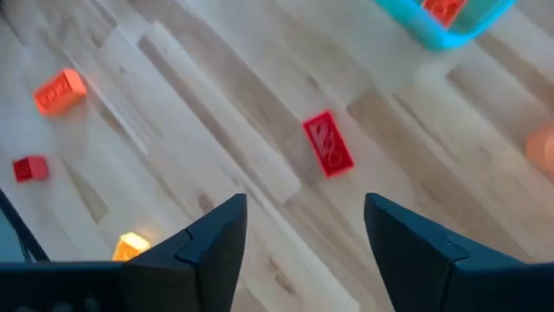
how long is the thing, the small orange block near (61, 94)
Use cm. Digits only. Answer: 7.0
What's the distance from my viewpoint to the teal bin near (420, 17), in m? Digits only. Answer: 0.237
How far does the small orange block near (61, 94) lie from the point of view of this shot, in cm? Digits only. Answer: 37.0
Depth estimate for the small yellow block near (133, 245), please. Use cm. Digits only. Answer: 34.8
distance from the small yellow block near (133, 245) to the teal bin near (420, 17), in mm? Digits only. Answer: 395
